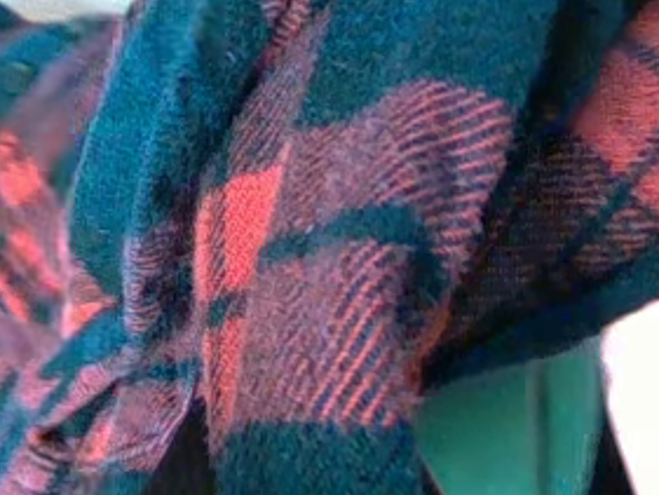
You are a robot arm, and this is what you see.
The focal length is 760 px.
Question: What depth would a depth sensor at the camera report for the spot at (374, 404)? Roughly is fine. Spell it out.
Answer: seven centimetres

Question: Next, the distance between the spot at (374, 404) and the spot at (268, 392). Roughly is fine. Spell it out.
Answer: one centimetre

Question: Along the viewing direction, how far away is the spot at (299, 425)? Roughly is fine. Spell it out.
Answer: seven centimetres

Question: Give the depth of the spot at (268, 392) relative to the camera. Roughly is fine. Spell it out.
Answer: seven centimetres

Question: Estimate how far from the lens the spot at (268, 453) is. Roughly is fine. Spell it out.
Answer: seven centimetres

